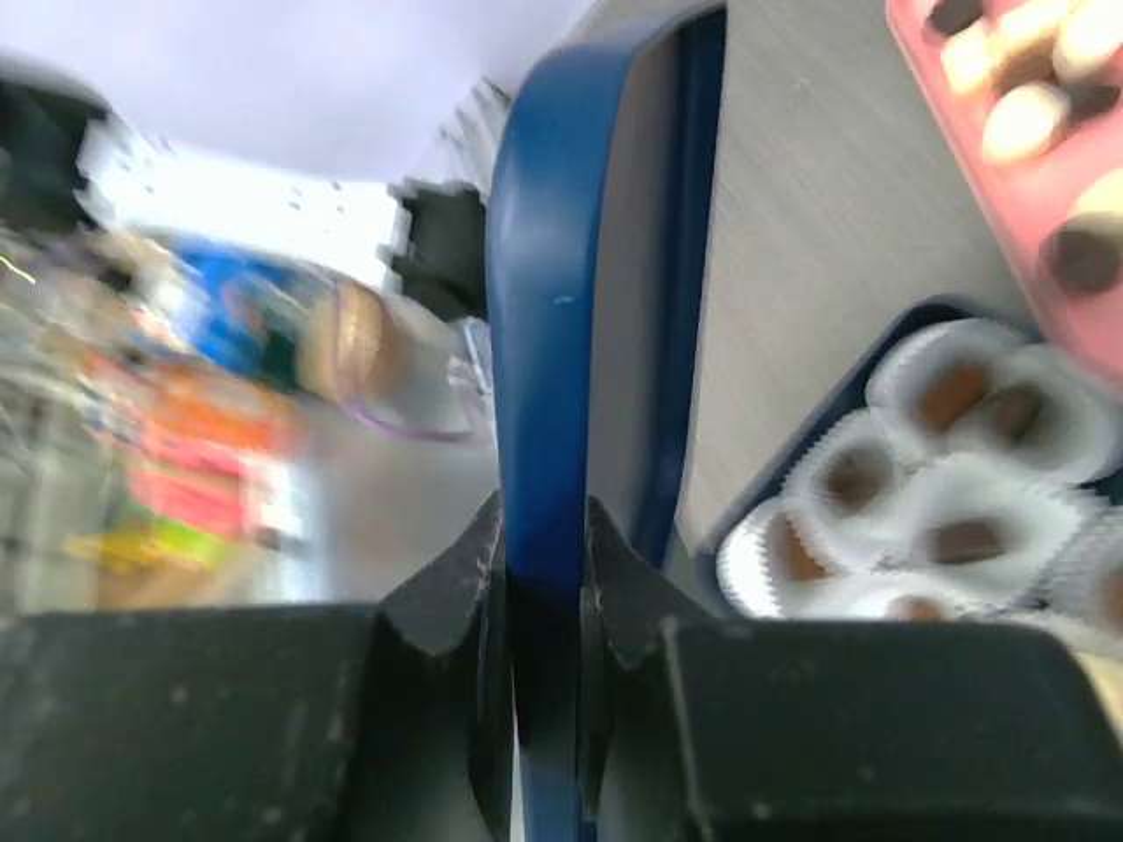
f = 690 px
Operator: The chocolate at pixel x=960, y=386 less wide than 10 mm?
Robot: No.
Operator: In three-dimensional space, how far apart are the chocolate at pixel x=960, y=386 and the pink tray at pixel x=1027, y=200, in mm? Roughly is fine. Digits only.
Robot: 104
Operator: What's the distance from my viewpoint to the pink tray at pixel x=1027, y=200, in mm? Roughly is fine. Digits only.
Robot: 338
